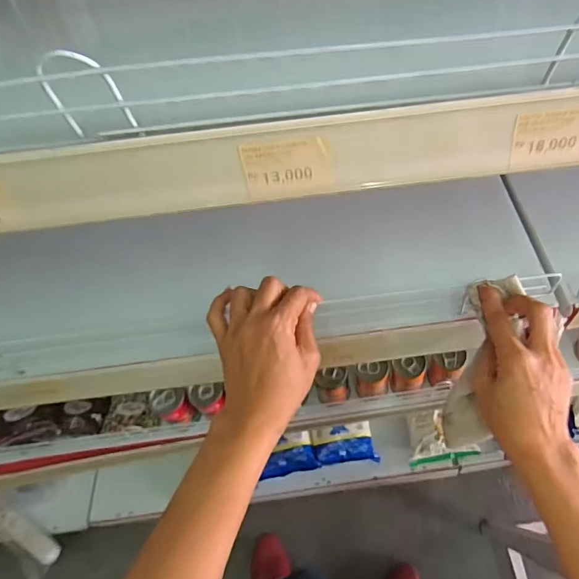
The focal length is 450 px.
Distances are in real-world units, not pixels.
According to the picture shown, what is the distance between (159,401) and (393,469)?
684 mm

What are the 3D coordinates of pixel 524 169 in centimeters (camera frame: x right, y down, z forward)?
(13.3, -6.8, 22.9)

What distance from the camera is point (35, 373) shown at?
1.698ft

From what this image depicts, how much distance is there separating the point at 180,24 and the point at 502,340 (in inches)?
17.97

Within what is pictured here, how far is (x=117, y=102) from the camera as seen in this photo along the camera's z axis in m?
0.216

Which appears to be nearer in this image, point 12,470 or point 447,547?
point 12,470

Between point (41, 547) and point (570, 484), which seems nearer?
point (570, 484)

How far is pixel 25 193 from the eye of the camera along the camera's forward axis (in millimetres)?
251

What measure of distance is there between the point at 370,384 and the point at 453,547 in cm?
81.8

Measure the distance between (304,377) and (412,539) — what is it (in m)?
1.114

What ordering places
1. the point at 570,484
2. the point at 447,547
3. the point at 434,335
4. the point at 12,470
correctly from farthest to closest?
the point at 447,547 → the point at 12,470 → the point at 434,335 → the point at 570,484

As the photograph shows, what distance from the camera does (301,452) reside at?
3.911 feet

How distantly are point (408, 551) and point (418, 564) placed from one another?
1.48 inches

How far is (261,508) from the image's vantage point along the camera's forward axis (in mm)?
1330

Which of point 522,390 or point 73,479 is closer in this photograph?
point 522,390

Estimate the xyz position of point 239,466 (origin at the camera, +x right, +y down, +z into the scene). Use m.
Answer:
(-0.032, 0.127, 0.358)

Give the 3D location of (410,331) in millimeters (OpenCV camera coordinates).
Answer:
(133, 42, 473)

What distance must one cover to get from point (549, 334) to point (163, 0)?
1.614 ft

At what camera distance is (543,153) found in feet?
0.731

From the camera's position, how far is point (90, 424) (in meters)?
0.834

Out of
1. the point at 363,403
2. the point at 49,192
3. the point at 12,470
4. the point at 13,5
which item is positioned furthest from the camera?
the point at 12,470

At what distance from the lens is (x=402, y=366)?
2.260 feet

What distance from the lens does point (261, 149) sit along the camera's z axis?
229 mm
